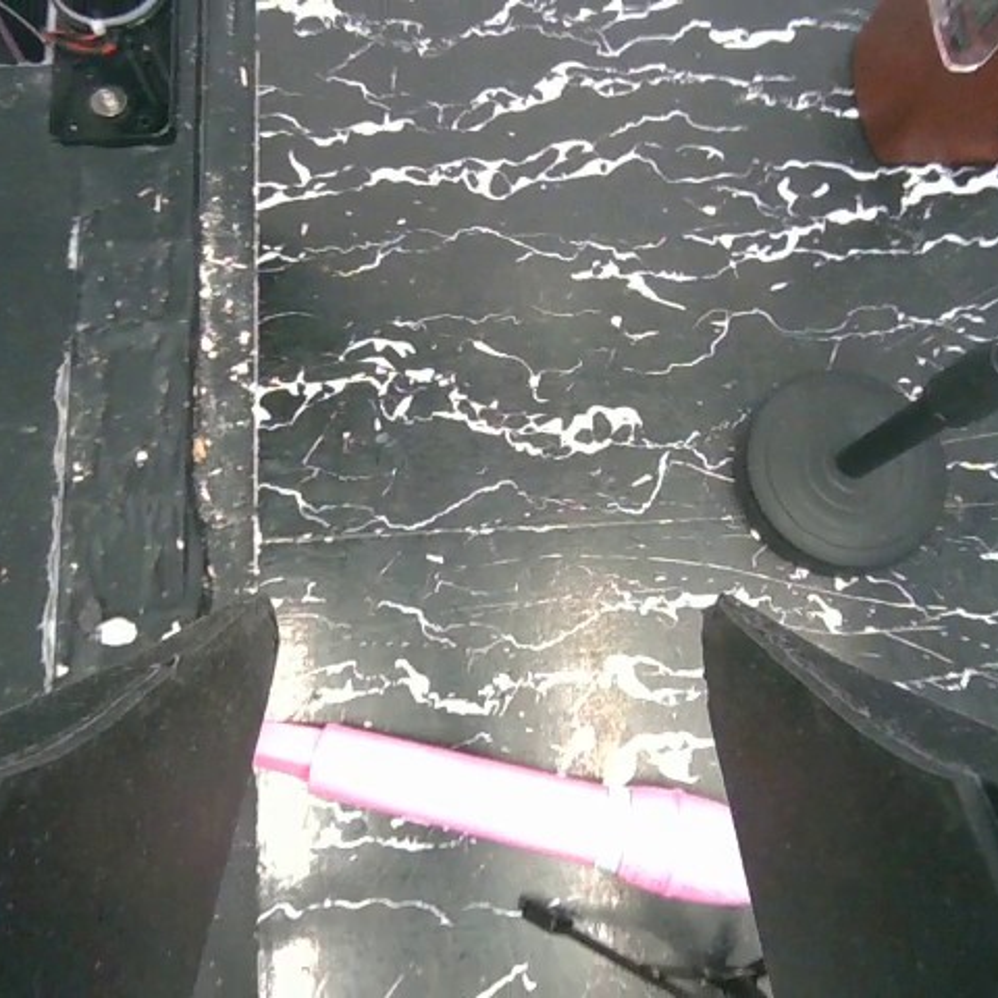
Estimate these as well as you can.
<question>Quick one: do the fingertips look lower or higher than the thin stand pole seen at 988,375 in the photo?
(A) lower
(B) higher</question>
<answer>A</answer>
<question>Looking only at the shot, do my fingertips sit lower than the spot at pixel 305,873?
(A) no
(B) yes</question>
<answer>A</answer>
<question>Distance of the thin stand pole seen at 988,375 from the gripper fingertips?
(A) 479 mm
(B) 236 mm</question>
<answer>B</answer>
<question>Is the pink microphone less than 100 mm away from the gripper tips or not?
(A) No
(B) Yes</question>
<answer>A</answer>
